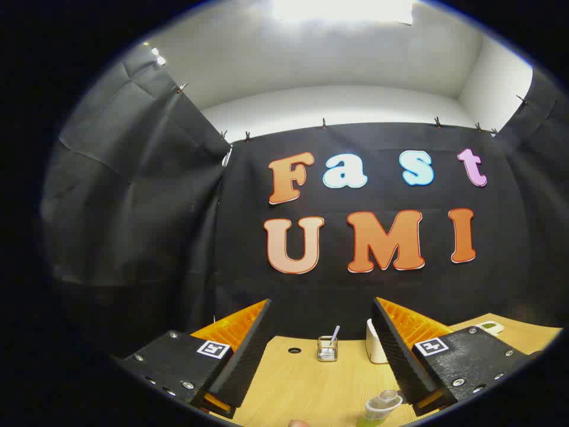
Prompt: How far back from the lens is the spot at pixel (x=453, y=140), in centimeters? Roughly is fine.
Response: 83 centimeters

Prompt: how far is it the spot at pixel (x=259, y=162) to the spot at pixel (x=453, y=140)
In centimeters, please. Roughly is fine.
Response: 131 centimeters

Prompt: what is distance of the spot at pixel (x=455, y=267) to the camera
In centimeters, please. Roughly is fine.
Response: 61 centimeters

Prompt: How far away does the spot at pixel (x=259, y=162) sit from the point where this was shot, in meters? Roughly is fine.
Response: 1.18 meters

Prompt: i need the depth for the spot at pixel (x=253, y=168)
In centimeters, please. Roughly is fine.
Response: 118 centimeters

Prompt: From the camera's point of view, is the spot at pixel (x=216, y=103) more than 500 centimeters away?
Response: nope

